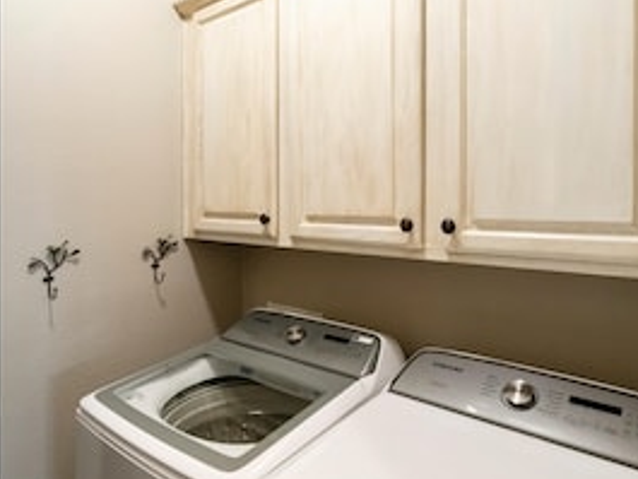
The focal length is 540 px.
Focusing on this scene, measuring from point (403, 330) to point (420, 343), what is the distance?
0.20ft

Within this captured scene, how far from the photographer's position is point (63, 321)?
145cm

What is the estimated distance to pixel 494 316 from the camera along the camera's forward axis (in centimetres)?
132

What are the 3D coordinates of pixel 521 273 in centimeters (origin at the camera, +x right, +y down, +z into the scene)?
(48, 8, 127)

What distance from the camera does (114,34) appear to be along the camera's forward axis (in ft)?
4.92

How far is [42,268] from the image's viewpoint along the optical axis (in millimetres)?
1404

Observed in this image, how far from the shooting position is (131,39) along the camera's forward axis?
154 centimetres

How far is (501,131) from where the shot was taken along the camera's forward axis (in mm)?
983

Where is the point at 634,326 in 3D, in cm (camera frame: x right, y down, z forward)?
(66, 18, 110)

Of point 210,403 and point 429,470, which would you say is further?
point 210,403

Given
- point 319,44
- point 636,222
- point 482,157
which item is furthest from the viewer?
point 319,44

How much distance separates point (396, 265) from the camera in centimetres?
152

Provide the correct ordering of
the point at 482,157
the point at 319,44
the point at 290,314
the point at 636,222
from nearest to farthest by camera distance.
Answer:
the point at 636,222, the point at 482,157, the point at 319,44, the point at 290,314

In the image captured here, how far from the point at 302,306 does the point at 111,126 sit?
0.79m

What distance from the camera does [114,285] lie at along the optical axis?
1.55m

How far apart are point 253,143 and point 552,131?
31.9 inches

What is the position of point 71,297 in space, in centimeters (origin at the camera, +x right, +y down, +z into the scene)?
(-65, 15, 146)

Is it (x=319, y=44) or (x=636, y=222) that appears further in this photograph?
(x=319, y=44)

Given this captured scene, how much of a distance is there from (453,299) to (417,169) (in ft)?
1.43

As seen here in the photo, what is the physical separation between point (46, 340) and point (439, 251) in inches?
40.4

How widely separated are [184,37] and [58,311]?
2.88 feet

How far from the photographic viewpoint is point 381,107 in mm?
1173

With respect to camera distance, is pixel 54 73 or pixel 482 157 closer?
pixel 482 157
